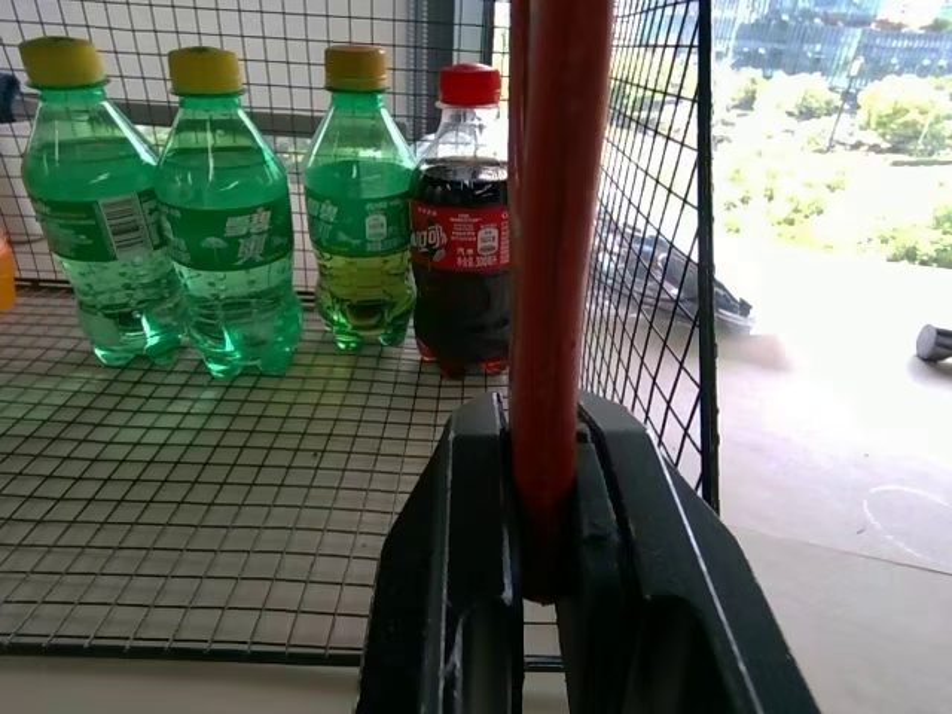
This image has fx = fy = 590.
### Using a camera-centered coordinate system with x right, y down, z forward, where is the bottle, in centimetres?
(-11.3, -8.3, 27.2)

